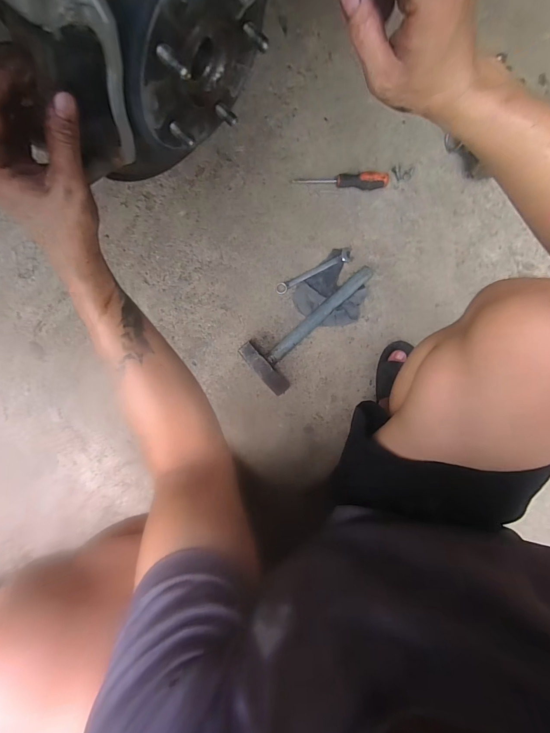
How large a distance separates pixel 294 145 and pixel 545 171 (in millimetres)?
528

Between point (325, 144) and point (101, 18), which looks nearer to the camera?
point (101, 18)

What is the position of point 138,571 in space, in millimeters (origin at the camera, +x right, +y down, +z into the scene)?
(-106, 159, 252)

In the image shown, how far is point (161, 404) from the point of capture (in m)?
0.320

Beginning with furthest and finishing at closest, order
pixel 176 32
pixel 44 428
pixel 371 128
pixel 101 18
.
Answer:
pixel 371 128, pixel 44 428, pixel 176 32, pixel 101 18

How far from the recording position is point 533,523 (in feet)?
2.185

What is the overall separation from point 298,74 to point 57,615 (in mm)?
894

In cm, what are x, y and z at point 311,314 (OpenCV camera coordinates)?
(7.1, -10.0, 62.0)

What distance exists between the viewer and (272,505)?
24.10 inches

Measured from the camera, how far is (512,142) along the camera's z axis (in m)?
0.247

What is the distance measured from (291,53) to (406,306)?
56.0 cm

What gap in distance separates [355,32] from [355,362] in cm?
49.3

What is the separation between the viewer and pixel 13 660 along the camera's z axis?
20.1 cm

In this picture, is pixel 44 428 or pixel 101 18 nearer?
pixel 101 18

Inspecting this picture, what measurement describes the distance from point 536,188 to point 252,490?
1.911ft

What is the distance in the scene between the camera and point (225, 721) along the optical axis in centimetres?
15.9

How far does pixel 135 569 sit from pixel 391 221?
70.6 cm

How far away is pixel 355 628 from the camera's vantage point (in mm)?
197

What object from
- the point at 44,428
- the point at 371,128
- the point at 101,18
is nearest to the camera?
the point at 101,18

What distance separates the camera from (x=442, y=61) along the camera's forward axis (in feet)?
0.737

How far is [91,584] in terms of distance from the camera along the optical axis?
23.7 centimetres

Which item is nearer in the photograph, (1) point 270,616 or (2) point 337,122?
(1) point 270,616

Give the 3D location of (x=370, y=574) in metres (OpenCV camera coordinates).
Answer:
(0.071, 0.153, 0.239)
